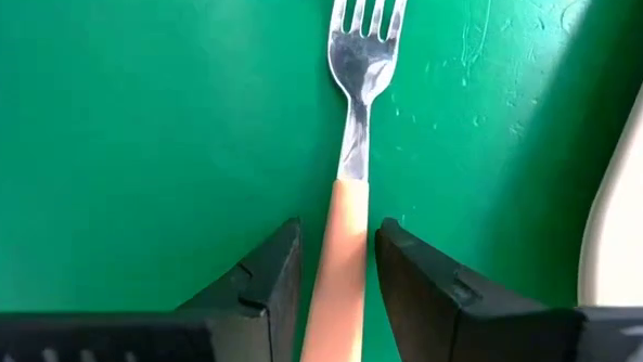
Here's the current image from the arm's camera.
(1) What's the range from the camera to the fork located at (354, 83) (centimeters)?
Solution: 10.5 cm or so.
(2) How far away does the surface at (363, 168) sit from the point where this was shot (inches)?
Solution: Its depth is about 4.0 in.
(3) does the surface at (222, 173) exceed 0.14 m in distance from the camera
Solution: No.
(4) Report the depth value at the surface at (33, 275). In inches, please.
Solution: 3.5 in, roughly.
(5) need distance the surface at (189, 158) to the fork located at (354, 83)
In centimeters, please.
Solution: It comes to 5.2 cm.
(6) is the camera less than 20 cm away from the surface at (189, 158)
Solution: Yes.
